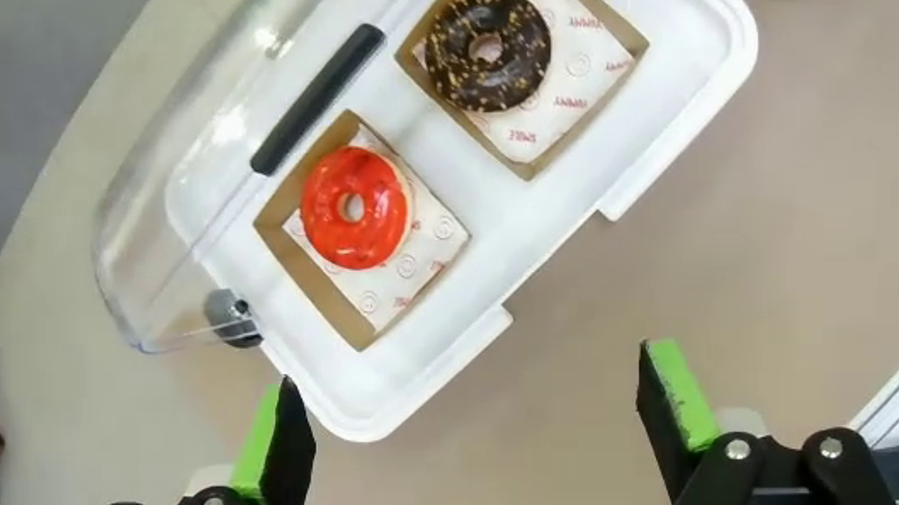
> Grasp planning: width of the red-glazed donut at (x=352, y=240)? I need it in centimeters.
8.8 centimetres.
